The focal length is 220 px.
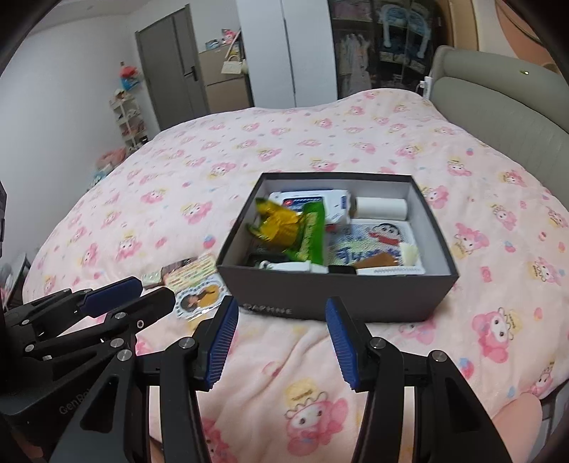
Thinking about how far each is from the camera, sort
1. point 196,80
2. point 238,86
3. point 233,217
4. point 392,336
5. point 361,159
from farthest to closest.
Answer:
1. point 196,80
2. point 238,86
3. point 361,159
4. point 233,217
5. point 392,336

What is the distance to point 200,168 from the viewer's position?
0.683 metres

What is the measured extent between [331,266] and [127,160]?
1278 mm

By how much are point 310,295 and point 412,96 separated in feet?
3.976

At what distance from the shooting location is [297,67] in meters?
1.466

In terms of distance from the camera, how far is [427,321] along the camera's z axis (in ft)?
0.836

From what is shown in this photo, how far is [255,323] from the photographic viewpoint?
303 mm

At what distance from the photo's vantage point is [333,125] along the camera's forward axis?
33.11 inches

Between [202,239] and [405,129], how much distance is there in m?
0.776

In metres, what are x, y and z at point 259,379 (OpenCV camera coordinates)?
(-0.028, 0.171, 0.238)

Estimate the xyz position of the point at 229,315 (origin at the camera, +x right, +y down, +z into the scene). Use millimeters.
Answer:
(-25, 35, 101)

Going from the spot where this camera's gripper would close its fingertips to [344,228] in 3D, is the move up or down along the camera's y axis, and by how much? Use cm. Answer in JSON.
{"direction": "up", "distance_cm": 6.2}

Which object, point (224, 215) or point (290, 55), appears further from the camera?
point (290, 55)

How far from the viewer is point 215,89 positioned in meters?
1.735

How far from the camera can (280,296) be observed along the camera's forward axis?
0.272 meters

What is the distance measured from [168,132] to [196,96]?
1.523 meters

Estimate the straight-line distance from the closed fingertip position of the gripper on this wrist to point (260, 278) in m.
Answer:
0.126

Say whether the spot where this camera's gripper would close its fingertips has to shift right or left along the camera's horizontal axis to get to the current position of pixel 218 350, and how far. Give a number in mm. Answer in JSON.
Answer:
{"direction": "left", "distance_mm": 26}

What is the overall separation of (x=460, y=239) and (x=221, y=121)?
3.813 feet

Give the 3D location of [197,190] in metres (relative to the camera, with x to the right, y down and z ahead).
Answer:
(-0.238, -0.151, 0.582)

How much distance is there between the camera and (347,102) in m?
0.927

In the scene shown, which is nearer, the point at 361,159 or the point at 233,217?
the point at 233,217

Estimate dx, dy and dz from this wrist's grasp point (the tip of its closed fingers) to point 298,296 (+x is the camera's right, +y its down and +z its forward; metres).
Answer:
(0.020, 0.028, 0.135)

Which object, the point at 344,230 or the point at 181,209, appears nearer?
the point at 344,230

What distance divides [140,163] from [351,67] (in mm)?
1823

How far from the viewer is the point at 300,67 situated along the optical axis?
1.460m

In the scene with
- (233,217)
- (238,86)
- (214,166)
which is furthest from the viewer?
(238,86)
